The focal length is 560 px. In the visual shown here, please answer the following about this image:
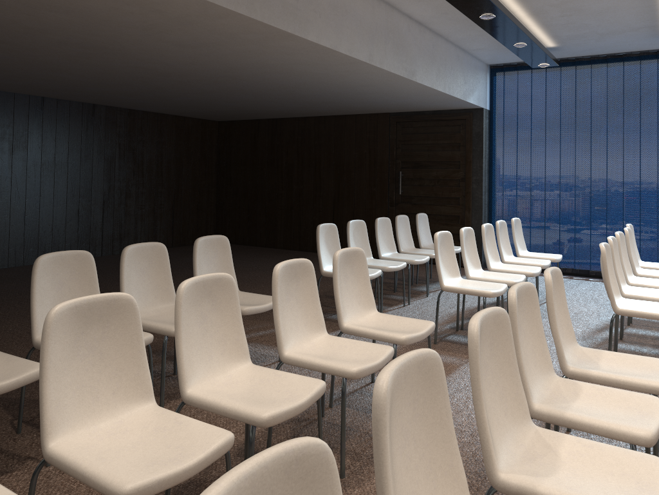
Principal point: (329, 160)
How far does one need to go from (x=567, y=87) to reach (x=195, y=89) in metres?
5.28

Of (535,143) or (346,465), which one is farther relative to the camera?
(535,143)

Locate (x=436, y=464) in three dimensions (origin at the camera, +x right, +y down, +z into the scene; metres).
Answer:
(0.28, 0.78, 1.45)

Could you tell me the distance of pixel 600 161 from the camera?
7.94 meters

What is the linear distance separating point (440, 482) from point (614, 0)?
17.8 feet

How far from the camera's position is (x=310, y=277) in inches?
123

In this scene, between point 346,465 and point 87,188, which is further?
point 87,188

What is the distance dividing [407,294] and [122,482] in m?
5.29

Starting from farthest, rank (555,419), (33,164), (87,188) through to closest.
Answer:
(87,188)
(33,164)
(555,419)

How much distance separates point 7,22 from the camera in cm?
426

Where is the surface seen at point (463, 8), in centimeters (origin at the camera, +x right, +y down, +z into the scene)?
(123, -140, 518)

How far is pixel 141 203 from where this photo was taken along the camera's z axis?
9.88 meters

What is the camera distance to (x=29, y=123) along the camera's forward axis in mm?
8179

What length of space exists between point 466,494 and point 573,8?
18.0 ft

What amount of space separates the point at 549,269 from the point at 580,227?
5758mm

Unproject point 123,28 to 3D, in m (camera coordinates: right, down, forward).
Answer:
(-1.58, -1.02, 4.34)

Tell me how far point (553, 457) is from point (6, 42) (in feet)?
16.8

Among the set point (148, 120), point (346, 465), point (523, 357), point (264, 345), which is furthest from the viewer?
point (148, 120)

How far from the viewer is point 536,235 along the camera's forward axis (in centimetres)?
836

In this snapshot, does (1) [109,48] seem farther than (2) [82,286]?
Yes

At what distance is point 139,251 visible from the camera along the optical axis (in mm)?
3600

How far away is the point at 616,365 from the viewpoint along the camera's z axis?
108 inches

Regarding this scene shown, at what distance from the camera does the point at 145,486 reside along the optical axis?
159 cm
